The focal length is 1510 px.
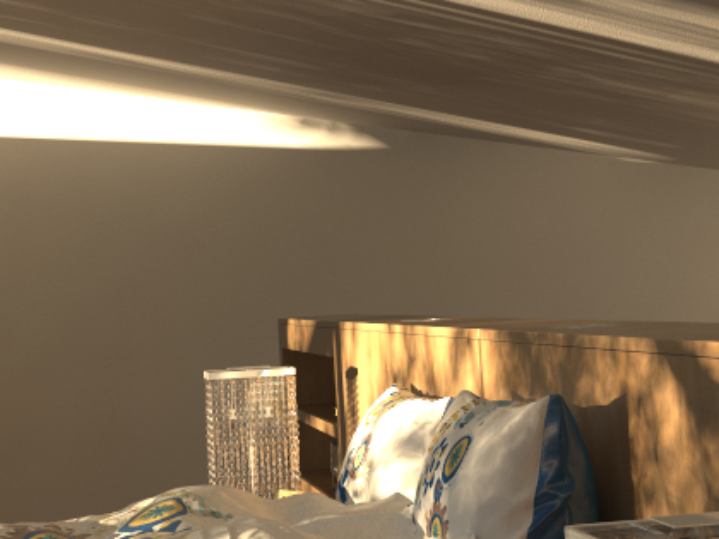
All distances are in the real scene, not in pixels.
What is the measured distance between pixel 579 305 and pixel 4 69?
3157 millimetres

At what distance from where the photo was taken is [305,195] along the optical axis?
768 cm

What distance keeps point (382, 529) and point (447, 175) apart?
5.36 m

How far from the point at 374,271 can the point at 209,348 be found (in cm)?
92

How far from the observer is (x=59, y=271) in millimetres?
7441

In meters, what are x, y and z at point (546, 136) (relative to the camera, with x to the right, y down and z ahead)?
(0.93, -0.66, 7.50)

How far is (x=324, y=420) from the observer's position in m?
4.93

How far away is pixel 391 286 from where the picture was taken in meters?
7.76

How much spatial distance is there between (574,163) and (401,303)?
1.19 meters

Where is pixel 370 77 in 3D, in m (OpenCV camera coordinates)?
(0.05, -0.81, 6.33)

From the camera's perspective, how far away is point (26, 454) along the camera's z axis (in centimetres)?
739

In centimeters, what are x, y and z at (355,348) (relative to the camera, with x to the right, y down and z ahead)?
(-1, 22, 432)

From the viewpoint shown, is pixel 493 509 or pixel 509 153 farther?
pixel 509 153

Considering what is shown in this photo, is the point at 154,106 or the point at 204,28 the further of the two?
the point at 154,106

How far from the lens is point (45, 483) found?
741 cm

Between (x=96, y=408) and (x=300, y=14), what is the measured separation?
2948 millimetres

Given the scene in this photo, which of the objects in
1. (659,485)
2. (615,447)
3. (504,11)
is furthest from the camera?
(504,11)

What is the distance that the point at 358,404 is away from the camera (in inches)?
170

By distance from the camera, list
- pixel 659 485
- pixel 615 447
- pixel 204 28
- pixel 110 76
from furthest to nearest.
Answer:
pixel 110 76, pixel 204 28, pixel 615 447, pixel 659 485

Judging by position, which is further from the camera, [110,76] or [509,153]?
[509,153]

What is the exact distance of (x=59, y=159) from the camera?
7.45m

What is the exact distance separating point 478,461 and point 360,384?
6.59ft

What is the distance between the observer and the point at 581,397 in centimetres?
244
